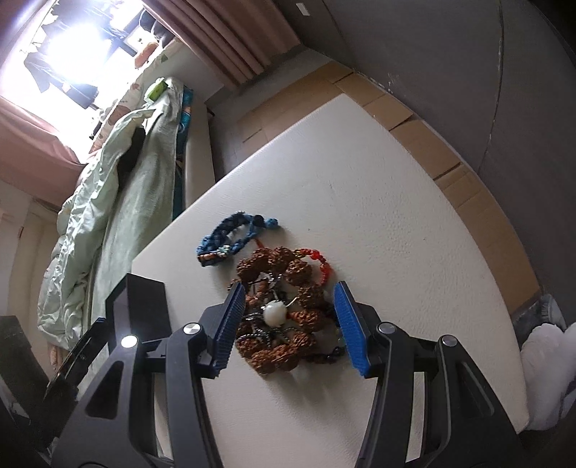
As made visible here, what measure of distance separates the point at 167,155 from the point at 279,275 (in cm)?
70.4

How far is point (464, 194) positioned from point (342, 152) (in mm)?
541

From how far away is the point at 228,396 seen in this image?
0.542ft

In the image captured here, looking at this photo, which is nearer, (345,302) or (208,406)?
(345,302)

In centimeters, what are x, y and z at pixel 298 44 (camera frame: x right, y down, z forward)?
(6.9, -128.7, 111.9)

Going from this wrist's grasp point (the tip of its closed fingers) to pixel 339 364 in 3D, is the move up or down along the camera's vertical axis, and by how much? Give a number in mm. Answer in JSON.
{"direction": "down", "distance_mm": 58}

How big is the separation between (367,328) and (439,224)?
0.325ft

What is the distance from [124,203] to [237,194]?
0.504 m

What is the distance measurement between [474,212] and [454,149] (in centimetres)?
22.5

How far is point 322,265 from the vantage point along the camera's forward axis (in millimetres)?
161

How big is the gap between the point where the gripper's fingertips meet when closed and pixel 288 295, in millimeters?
41

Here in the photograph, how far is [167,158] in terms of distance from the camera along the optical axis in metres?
0.650

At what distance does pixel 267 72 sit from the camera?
1272 mm

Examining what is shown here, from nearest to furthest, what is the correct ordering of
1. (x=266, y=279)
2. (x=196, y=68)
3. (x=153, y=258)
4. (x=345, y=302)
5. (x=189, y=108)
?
(x=345, y=302) < (x=266, y=279) < (x=153, y=258) < (x=189, y=108) < (x=196, y=68)

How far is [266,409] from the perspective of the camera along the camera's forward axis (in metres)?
0.144

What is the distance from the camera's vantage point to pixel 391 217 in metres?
0.149

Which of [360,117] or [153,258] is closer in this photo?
[360,117]

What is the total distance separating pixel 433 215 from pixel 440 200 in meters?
0.013

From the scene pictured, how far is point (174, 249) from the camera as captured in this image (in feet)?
0.916

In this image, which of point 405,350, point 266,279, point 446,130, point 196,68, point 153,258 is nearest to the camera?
point 405,350

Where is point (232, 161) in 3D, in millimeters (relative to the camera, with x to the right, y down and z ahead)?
(-282, -350, 1058)

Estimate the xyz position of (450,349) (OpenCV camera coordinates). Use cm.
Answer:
(5.9, 4.3, 5.6)

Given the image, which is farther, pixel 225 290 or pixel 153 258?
pixel 153 258

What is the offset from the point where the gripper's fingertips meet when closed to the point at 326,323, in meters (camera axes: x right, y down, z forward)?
(0.026, 0.029, 0.017)

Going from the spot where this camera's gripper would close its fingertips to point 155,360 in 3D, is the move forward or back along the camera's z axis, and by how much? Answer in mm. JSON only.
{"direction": "back", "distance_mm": 71}

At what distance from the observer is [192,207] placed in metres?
0.289

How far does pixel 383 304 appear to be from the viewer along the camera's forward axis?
0.134 meters
